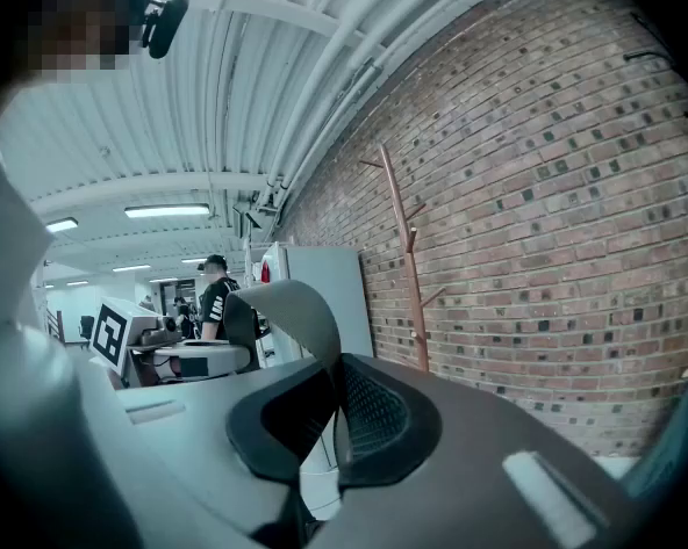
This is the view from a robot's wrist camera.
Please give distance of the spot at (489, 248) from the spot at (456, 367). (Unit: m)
0.570 meters.

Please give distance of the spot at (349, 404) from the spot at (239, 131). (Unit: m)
2.280 meters.

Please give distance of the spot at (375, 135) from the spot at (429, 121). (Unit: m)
0.409 meters.

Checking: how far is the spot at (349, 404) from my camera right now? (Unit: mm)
92 millimeters.

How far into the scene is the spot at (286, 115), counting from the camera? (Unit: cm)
129.9 centimeters.

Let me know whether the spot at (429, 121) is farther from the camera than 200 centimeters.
Nope.

